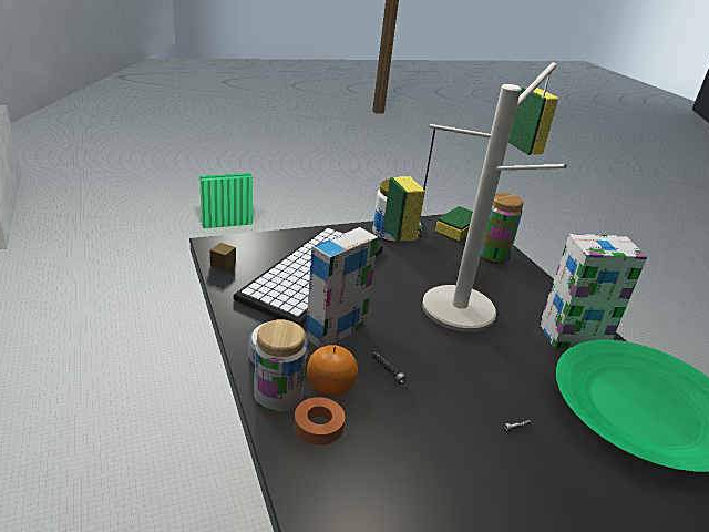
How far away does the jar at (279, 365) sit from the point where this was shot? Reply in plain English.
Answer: That's 72.4 centimeters.
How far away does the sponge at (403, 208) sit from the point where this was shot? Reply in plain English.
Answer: That's 91.5 centimeters.
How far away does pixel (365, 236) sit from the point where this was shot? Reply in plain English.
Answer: That's 86.1 centimeters.
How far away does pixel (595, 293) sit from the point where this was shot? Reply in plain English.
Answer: That's 89.9 centimeters.
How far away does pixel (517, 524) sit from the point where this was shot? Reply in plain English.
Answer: That's 66.7 centimeters.
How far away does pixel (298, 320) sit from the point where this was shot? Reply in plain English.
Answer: That's 92.1 centimeters.
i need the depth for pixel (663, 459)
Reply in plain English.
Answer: The depth is 75.1 centimeters.
